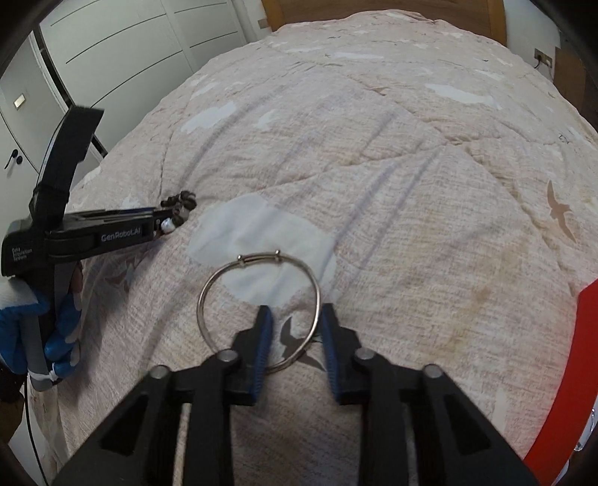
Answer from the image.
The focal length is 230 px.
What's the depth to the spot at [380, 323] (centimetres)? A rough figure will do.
Roughly 9 cm.
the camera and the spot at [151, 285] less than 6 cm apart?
No
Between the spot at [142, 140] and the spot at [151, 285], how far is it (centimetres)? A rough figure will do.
Approximately 38 cm.
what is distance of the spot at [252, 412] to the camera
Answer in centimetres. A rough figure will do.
Its depth is about 8 cm.
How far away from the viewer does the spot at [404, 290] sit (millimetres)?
Around 96 mm.
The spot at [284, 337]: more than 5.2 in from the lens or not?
No
